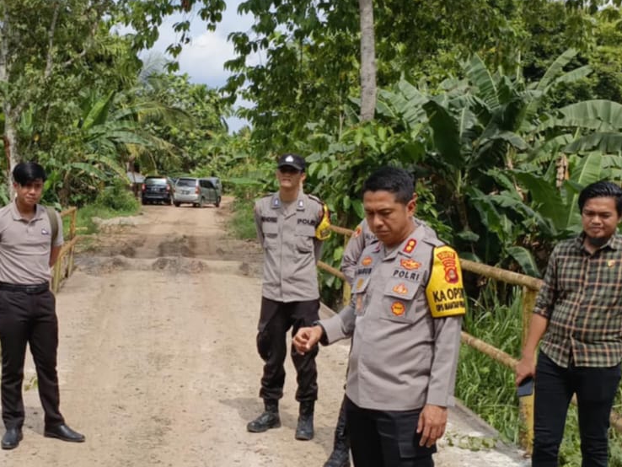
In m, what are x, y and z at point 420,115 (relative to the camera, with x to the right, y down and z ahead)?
(1.25, -1.38, 10.99)

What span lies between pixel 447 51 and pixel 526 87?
5526 mm

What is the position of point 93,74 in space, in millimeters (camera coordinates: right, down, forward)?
(-3504, -2569, 14546)

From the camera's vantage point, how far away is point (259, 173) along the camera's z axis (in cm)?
3072

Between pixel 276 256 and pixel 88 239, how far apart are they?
1502 cm

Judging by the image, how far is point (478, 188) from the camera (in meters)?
10.0

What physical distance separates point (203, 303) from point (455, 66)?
7.40m

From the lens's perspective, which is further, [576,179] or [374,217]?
[576,179]

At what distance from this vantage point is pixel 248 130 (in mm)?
35478

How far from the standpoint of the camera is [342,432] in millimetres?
5208

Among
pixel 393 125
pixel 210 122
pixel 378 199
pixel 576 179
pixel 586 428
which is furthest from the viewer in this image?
pixel 210 122

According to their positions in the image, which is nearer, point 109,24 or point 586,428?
point 586,428

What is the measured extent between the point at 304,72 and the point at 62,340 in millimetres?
7321

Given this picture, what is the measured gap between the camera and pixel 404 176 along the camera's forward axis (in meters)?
3.55

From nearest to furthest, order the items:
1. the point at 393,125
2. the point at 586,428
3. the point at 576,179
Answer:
the point at 586,428
the point at 576,179
the point at 393,125

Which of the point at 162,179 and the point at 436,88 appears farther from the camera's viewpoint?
the point at 162,179

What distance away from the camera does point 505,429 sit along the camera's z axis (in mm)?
6564

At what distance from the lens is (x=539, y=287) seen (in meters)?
4.62

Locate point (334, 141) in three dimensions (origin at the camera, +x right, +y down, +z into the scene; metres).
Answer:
(0.29, -1.25, 12.55)

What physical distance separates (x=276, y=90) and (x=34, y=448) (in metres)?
9.92

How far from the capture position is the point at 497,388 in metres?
7.19

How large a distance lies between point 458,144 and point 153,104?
2439 centimetres

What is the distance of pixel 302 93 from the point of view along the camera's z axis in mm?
14897
